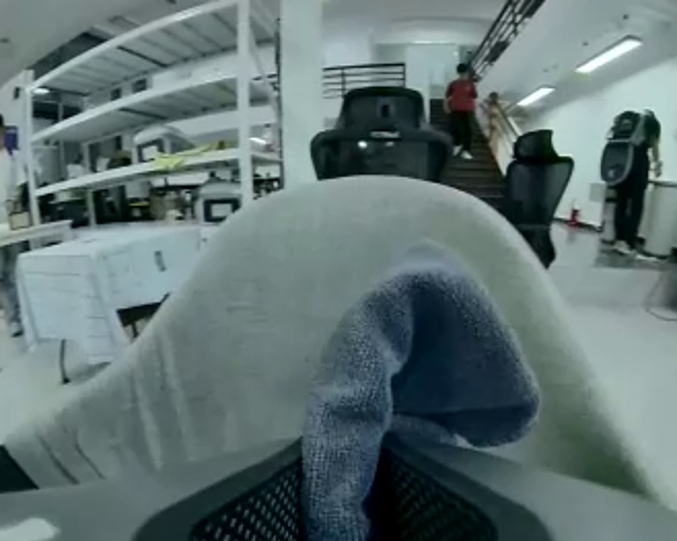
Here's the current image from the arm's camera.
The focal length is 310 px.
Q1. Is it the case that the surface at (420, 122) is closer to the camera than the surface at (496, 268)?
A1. no

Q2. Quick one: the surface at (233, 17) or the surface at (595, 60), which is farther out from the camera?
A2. the surface at (595, 60)

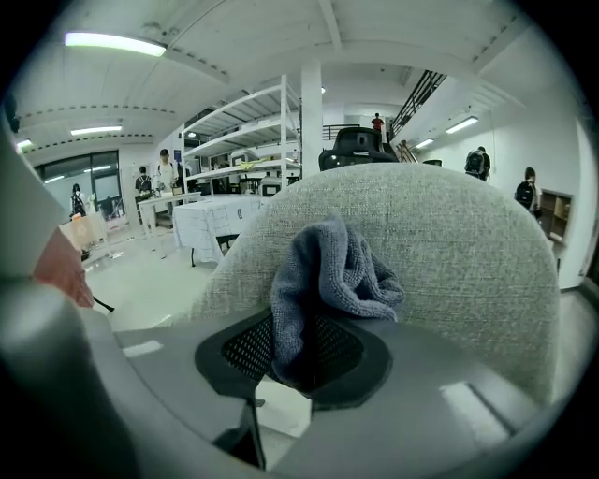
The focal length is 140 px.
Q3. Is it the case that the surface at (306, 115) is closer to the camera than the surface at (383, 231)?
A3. no

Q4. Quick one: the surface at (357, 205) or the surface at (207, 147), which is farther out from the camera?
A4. the surface at (207, 147)

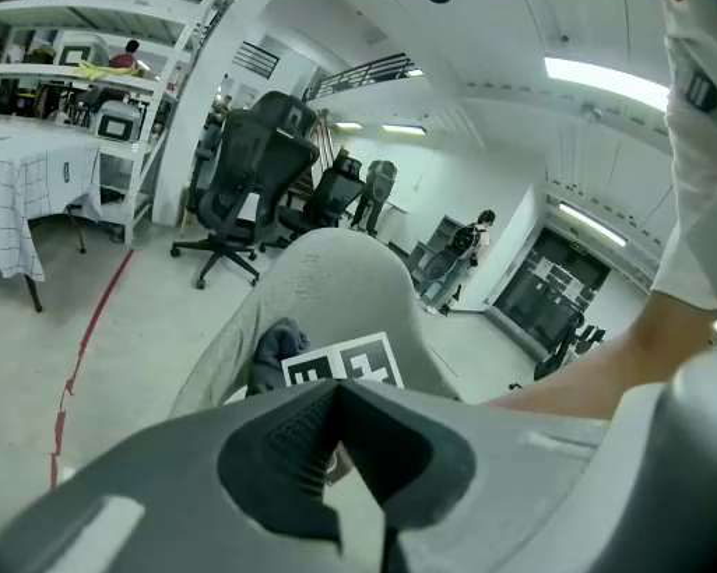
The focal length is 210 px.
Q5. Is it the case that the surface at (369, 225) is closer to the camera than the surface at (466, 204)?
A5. no

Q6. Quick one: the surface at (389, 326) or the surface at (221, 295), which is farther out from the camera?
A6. the surface at (221, 295)

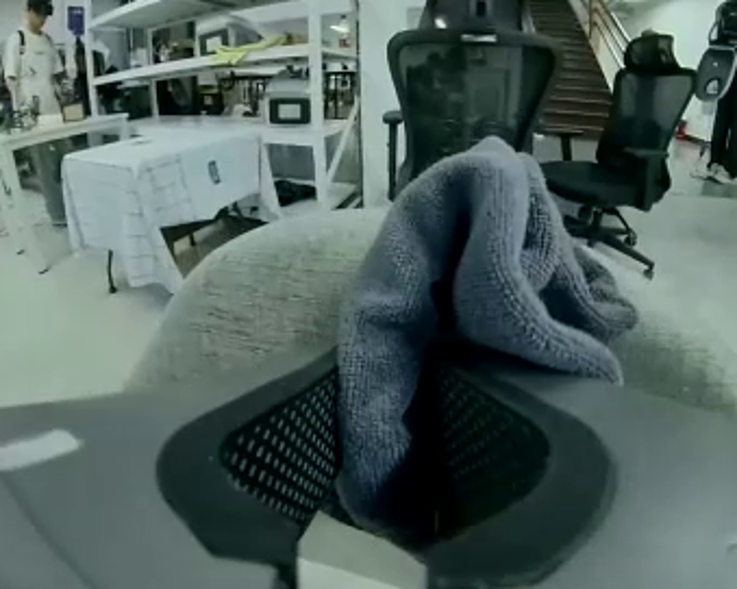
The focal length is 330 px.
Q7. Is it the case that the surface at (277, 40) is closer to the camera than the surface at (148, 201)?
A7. no

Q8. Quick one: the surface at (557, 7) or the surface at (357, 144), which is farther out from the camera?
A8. the surface at (557, 7)

